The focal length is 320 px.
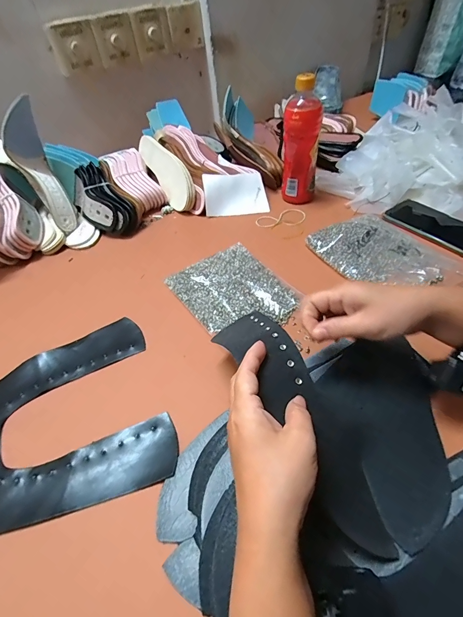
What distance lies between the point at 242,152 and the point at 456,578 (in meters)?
0.714

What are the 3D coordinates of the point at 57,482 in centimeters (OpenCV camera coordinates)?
(-17.3, 17.3, 32.1)

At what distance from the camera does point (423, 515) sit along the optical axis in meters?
0.266

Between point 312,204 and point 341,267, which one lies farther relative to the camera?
point 312,204

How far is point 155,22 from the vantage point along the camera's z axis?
0.715m

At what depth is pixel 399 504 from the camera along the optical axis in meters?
0.271

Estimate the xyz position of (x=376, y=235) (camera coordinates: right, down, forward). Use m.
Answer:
(0.234, -0.119, 0.523)

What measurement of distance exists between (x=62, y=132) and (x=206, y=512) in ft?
2.712

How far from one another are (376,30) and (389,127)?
1.533ft

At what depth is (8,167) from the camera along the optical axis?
0.596m

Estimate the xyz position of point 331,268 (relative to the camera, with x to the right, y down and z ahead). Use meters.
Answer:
(0.158, -0.063, 0.512)

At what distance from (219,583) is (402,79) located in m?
1.004

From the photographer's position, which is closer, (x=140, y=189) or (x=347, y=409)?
(x=347, y=409)

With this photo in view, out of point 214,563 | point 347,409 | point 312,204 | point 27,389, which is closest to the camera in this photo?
point 214,563

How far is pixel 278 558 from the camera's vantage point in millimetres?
185

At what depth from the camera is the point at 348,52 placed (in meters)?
1.017

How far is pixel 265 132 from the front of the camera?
75.2 cm

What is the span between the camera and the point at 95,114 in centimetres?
75.2

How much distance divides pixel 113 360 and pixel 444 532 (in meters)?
0.378

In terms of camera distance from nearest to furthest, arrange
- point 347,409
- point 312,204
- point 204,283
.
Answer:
1. point 347,409
2. point 204,283
3. point 312,204

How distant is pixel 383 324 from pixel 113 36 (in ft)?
2.650

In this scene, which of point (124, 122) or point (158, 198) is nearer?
point (158, 198)

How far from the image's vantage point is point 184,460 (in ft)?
1.069
